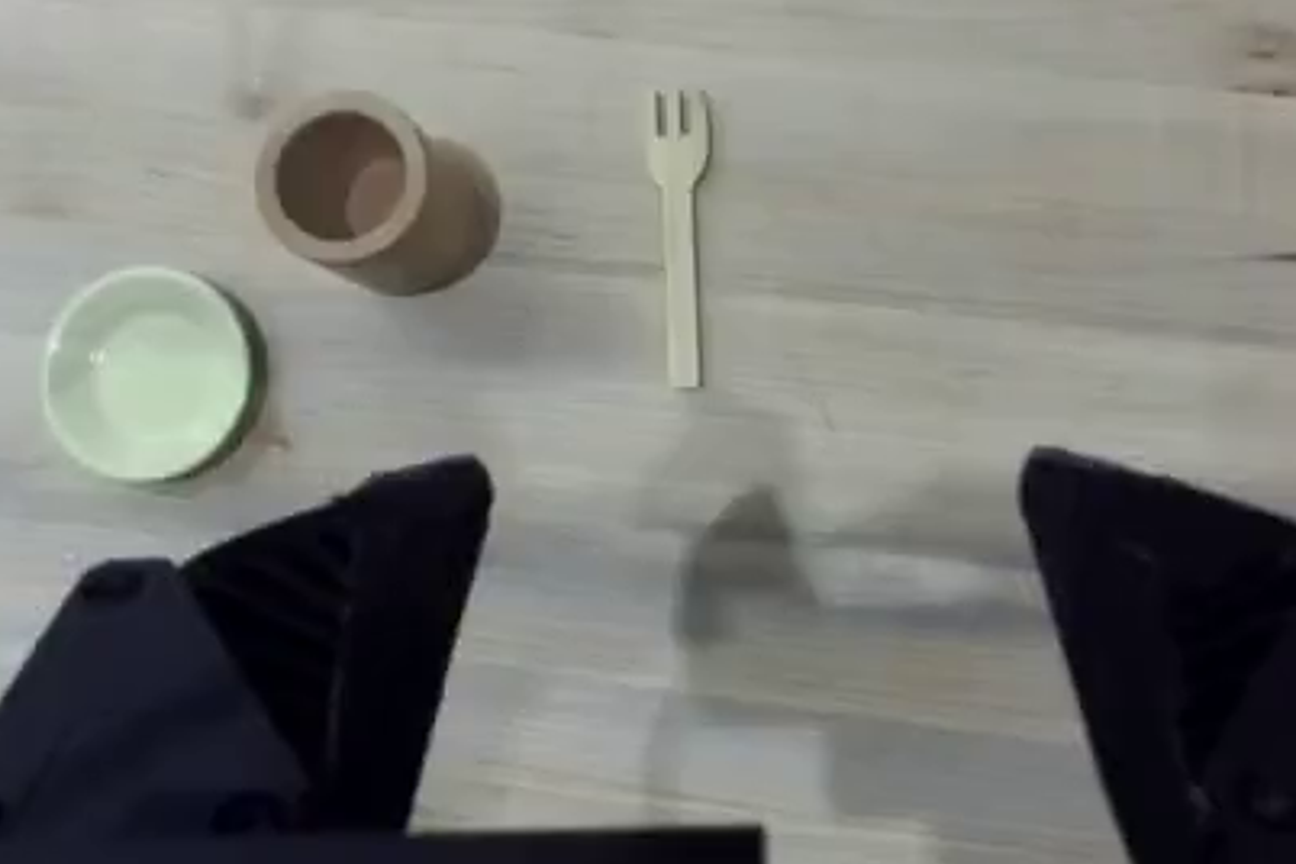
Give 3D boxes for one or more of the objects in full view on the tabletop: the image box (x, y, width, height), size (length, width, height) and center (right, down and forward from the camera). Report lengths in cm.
- brown wooden cup: [255, 93, 245, 204]; [6.7, 5.7, 5.6]; [-9.1, -7.9, 41.9] cm

